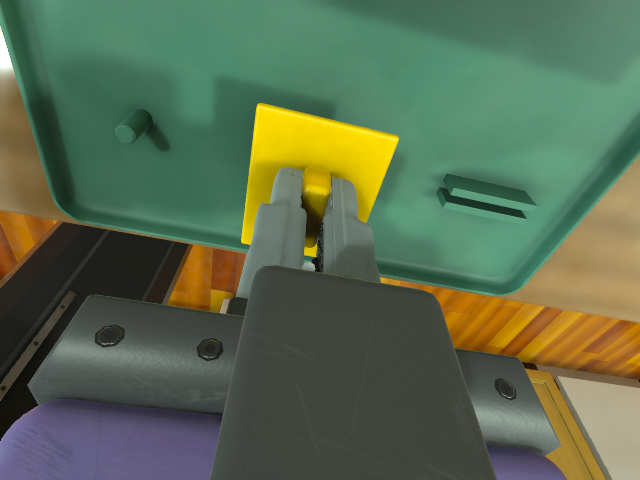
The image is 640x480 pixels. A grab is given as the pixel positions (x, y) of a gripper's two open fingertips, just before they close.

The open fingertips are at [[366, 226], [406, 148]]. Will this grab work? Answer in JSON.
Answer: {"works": false, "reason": "misses"}

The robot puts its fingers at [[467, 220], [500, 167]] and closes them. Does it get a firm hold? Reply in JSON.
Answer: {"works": true}

